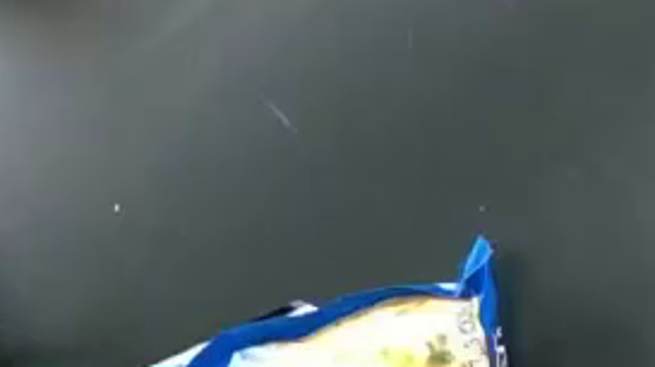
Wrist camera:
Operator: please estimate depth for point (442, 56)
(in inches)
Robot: 7.6
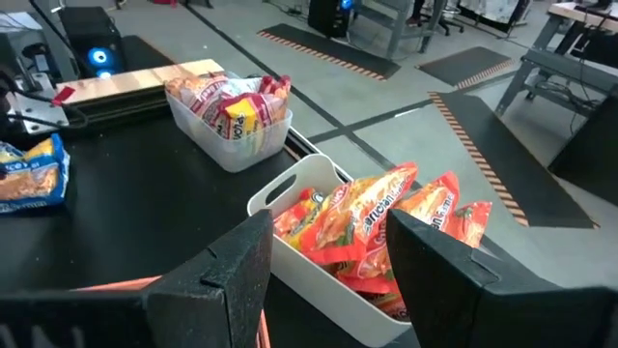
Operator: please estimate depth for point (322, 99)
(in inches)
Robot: 92.4
